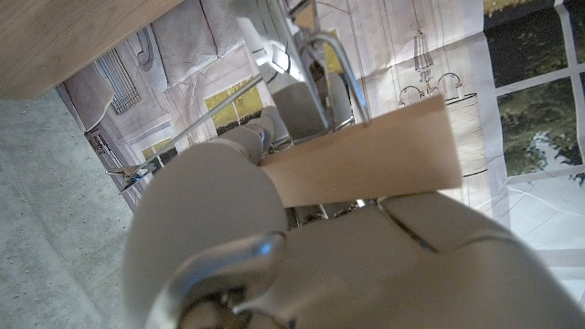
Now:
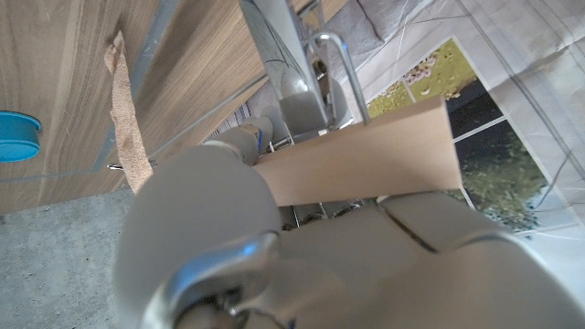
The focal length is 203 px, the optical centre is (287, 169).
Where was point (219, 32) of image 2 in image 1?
out of view
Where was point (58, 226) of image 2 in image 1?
out of view
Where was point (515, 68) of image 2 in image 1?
[364, 72]
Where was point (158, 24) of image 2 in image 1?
out of view
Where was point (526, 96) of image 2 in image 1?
[365, 95]
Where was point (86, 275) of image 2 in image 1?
out of view
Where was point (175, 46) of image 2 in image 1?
out of view
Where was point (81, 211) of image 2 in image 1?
out of view
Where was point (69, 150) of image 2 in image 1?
out of view
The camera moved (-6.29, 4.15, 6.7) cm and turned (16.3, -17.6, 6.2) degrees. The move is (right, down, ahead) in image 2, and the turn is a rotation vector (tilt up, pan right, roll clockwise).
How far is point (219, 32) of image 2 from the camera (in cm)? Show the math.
In image 1: out of view, so can't triangulate
Estimated depth: about 32.5 cm
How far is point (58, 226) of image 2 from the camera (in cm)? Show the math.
In image 1: out of view, so can't triangulate
Estimated depth: about 60.9 cm
